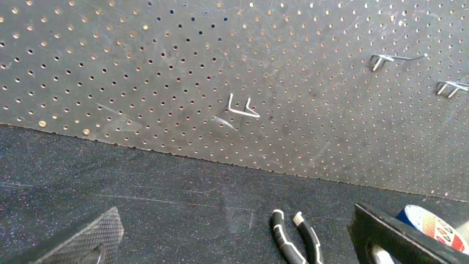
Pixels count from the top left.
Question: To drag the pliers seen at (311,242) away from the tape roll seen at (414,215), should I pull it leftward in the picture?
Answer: Yes

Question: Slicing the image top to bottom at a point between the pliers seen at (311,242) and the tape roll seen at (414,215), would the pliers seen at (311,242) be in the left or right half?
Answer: Left

